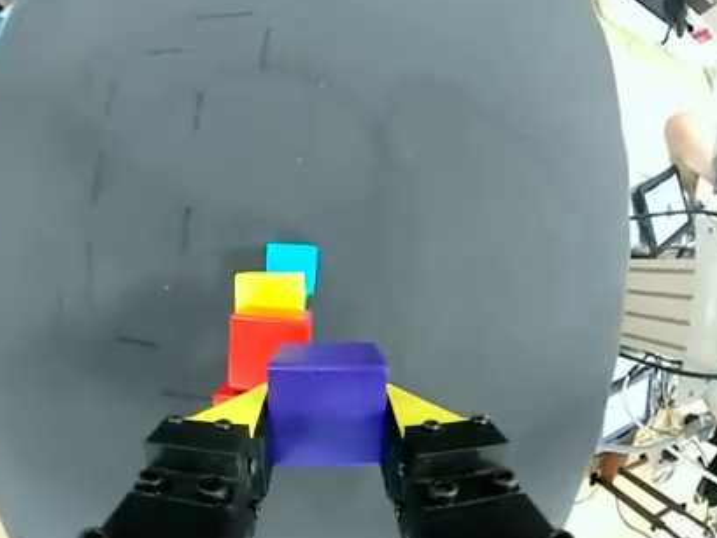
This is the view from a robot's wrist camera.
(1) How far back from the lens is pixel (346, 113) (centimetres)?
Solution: 25.0 centimetres
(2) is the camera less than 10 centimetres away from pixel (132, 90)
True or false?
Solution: false
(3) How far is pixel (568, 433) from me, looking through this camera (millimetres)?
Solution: 283 millimetres
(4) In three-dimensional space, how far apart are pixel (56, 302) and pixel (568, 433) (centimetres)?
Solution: 46.7 centimetres
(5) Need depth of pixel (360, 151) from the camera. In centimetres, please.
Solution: 25.2 centimetres
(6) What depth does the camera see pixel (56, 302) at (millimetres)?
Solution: 227 millimetres
